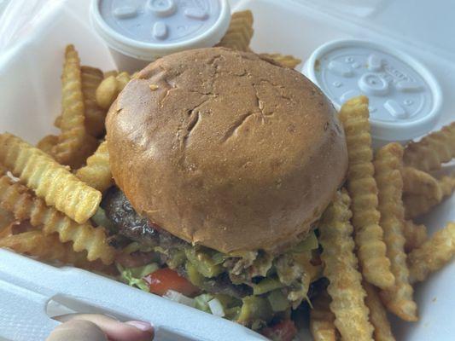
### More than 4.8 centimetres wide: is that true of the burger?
Yep

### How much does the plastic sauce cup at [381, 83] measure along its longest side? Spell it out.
Seven centimetres

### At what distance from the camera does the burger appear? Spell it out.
Thirty-two centimetres

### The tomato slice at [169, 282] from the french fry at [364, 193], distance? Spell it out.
Nine centimetres

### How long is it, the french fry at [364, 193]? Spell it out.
Eight centimetres

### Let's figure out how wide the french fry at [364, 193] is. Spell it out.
One centimetre

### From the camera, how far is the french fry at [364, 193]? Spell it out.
Thirty-six centimetres

